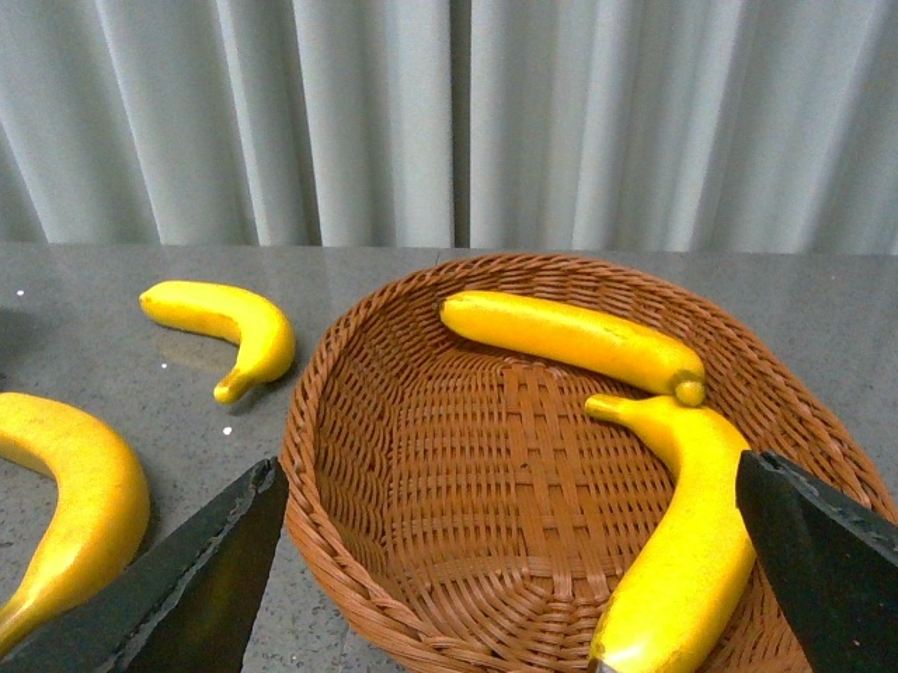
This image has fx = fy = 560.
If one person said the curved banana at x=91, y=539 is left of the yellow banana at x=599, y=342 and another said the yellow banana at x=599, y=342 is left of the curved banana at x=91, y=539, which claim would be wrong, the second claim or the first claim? the second claim
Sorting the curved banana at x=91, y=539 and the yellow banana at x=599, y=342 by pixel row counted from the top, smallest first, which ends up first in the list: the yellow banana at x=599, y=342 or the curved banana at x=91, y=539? the yellow banana
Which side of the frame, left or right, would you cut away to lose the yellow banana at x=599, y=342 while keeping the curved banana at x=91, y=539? right
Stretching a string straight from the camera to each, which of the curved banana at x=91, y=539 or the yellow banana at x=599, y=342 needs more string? the yellow banana
